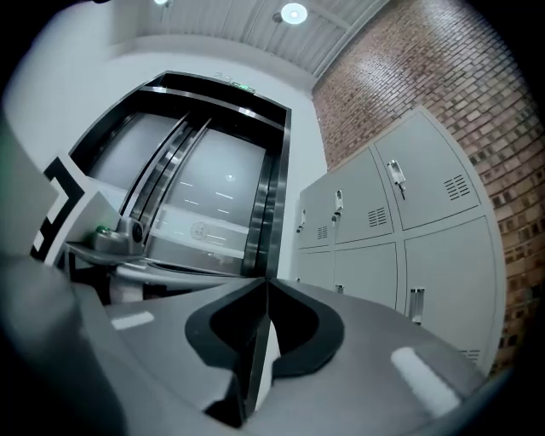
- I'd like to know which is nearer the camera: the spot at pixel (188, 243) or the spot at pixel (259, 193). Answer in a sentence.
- Of the spot at pixel (188, 243) and the spot at pixel (259, 193), the one in front from the camera's view is the spot at pixel (188, 243).
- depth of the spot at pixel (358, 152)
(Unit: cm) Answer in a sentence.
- The spot at pixel (358, 152) lies at roughly 54.4 centimeters from the camera.
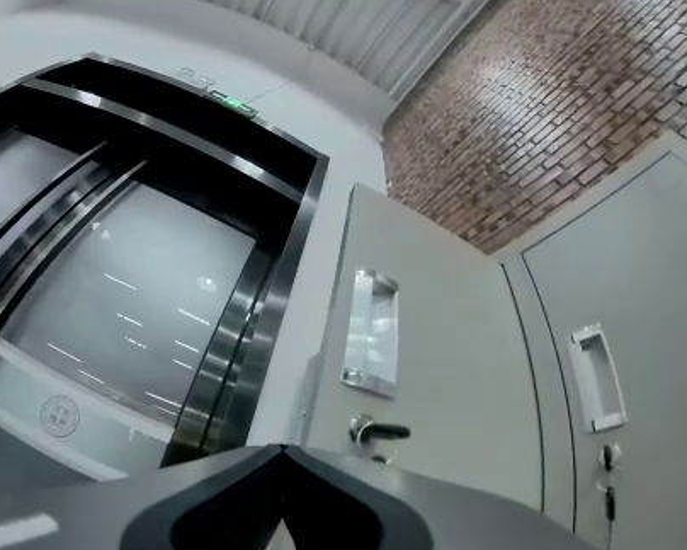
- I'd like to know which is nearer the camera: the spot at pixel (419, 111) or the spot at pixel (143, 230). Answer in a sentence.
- Of the spot at pixel (419, 111) and the spot at pixel (143, 230), the one in front from the camera's view is the spot at pixel (143, 230).
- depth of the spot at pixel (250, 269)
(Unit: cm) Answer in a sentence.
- The spot at pixel (250, 269) lies at roughly 110.9 centimeters from the camera.
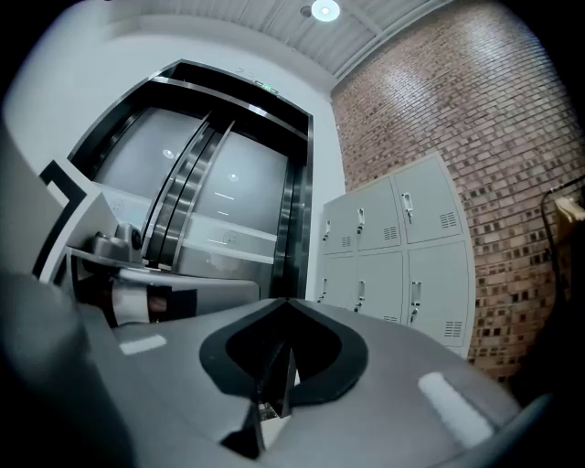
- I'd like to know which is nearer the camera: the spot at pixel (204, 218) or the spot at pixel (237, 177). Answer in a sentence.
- Of the spot at pixel (204, 218) and the spot at pixel (237, 177), the one in front from the camera's view is the spot at pixel (204, 218).
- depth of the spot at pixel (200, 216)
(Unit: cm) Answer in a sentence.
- The spot at pixel (200, 216) lies at roughly 87.8 centimeters from the camera.
